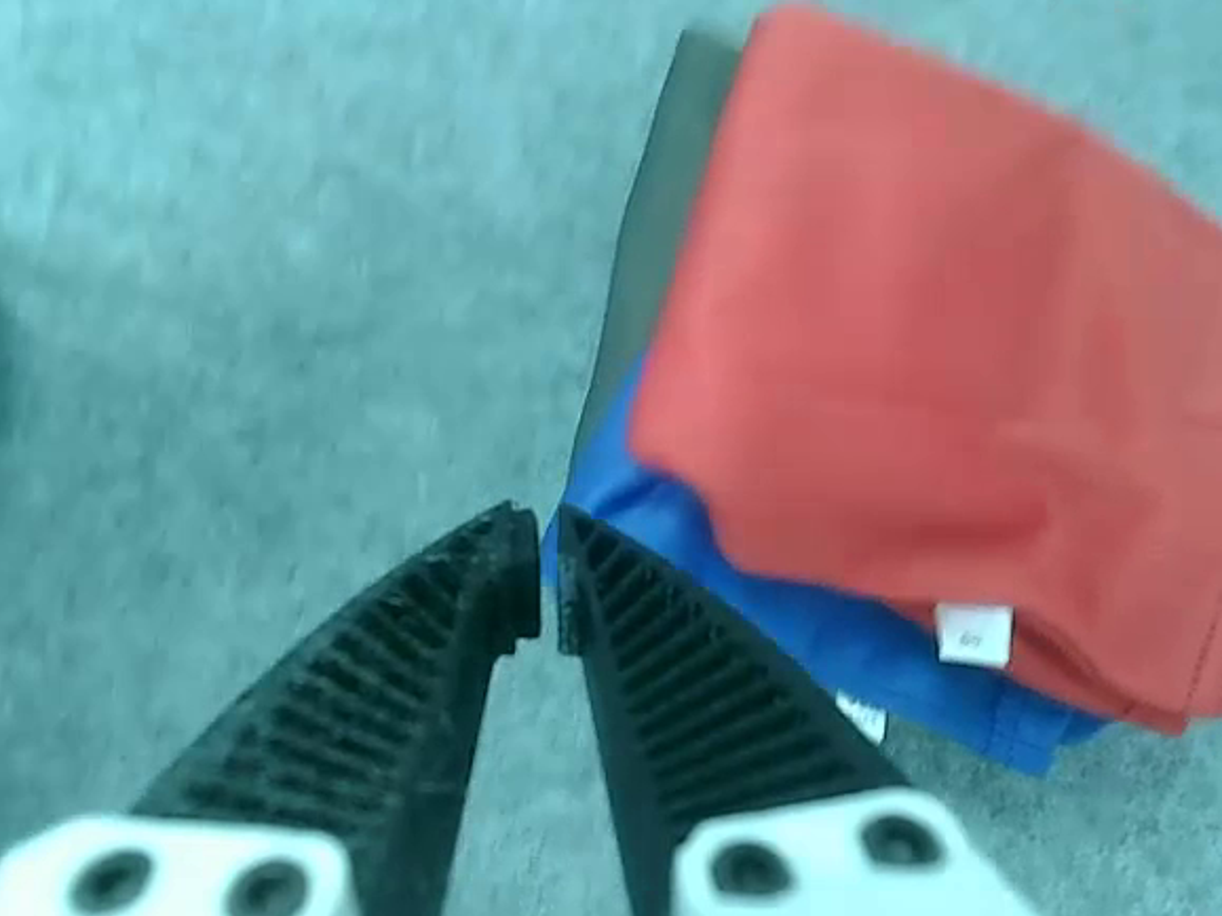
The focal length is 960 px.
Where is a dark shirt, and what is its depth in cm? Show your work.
Location: (663, 226)
Edges: (582, 457), (713, 34)
Apparent span = √((713 − 582)² + (457 − 34)²) = 443 px
Actual span ≈ 13.0 cm
Depth = focal length × actual span ÷ apparent span = 960 × 13.0 ÷ 443 = 28.2 cm
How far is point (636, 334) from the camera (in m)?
0.272
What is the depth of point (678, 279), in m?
0.240
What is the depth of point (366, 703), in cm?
9.5
